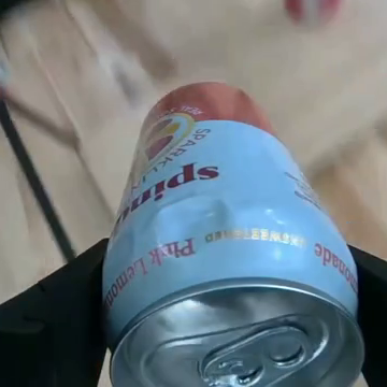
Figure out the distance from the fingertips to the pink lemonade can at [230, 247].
about 4.2 cm
